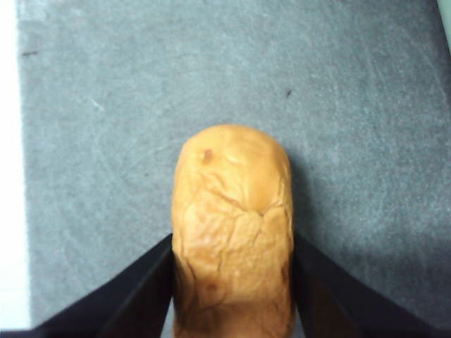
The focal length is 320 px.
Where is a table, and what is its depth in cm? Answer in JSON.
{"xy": [366, 105], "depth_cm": 15.7}
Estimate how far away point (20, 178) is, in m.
0.167
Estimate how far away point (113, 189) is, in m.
0.161
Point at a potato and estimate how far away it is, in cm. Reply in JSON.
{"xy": [233, 226], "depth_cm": 10.1}
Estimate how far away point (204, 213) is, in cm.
10.3
